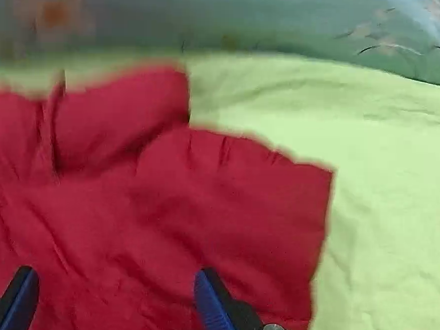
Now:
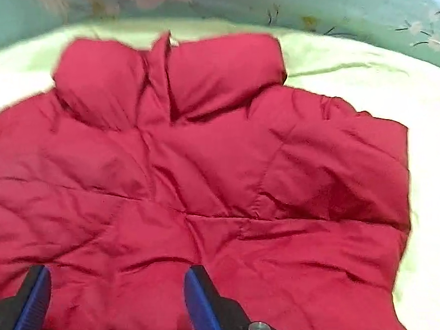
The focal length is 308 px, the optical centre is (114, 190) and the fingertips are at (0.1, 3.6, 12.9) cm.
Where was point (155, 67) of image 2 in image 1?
[45, 118]
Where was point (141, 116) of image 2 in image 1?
[31, 173]
